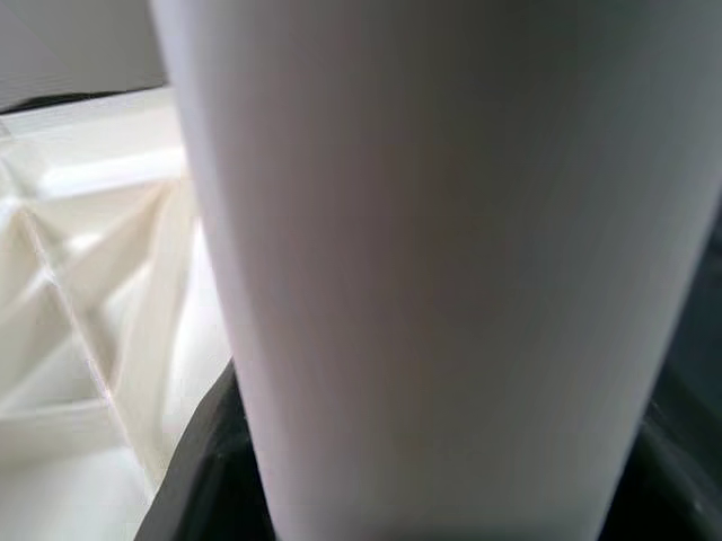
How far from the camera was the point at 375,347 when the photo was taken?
5.1 centimetres

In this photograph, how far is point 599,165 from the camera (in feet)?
0.14

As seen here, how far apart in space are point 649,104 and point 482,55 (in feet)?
0.06

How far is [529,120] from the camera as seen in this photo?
42 millimetres

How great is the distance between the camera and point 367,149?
0.142 ft

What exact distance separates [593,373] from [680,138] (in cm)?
2.7

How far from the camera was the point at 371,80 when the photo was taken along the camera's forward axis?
1.62 inches

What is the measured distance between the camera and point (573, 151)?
4.3 centimetres

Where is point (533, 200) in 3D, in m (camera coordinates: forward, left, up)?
(0.044, -0.017, 0.006)

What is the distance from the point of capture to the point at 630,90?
1.65 inches

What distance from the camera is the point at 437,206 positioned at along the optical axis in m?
0.04

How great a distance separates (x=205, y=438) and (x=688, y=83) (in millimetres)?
69

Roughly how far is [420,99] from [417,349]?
2.6 cm

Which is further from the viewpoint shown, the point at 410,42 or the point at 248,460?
the point at 248,460

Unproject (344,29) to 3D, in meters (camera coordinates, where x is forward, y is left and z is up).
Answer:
(0.039, 0.001, 0.020)

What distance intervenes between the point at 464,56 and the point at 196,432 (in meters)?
0.06

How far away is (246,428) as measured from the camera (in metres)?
0.06

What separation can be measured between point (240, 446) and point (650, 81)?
0.206ft

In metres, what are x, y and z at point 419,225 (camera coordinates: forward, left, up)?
(0.045, -0.006, 0.004)
